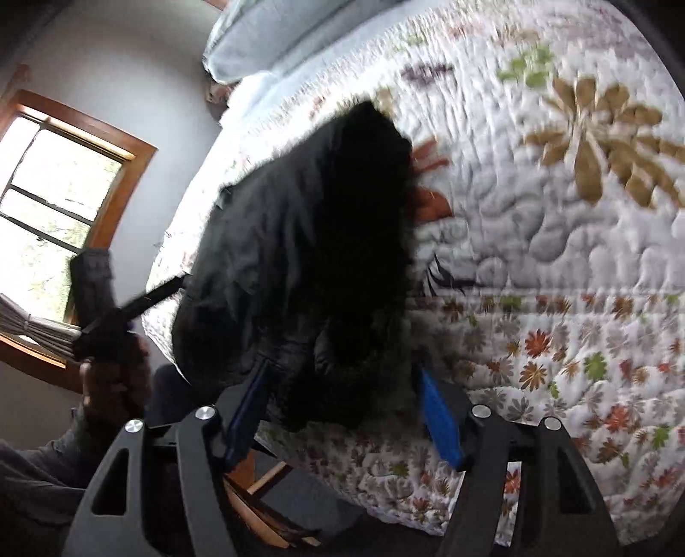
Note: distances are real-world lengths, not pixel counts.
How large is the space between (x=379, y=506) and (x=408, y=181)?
23.6 cm

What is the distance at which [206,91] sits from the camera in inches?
58.17

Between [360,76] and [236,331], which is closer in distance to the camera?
[236,331]

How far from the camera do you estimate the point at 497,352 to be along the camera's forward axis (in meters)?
0.115

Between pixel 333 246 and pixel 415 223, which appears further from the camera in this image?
pixel 415 223

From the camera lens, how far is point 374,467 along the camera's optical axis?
5.45 inches

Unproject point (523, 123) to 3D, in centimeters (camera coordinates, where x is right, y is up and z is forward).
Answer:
(13.0, 12.0, 12.6)

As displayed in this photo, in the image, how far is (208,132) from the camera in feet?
5.249

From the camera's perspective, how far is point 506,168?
0.434ft

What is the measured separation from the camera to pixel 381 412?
0.147m

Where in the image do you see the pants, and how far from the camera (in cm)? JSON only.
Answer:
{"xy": [299, 256], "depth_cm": 12.8}

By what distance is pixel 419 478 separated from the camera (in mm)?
117

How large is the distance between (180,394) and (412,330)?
0.566 m

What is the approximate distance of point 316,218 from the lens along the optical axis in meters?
0.128

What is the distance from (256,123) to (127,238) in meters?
1.192

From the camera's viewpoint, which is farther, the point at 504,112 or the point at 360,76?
the point at 360,76

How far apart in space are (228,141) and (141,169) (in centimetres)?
96.6

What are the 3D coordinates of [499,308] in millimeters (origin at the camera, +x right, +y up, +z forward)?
(83, -9, 121)

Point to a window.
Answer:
[56,205]
